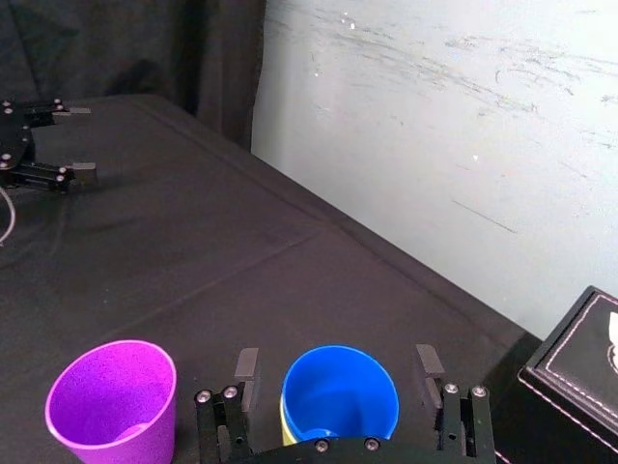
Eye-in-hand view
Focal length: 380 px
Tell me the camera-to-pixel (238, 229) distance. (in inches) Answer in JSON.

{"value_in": 18.4}

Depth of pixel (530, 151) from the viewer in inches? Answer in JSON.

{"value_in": 21.8}

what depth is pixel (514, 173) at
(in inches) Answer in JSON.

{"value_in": 22.9}

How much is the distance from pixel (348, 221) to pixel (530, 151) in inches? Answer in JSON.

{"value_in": 11.7}

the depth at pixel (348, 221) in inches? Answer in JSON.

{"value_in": 19.8}

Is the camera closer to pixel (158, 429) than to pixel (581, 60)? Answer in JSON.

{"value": true}

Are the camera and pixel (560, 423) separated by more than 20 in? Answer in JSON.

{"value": false}

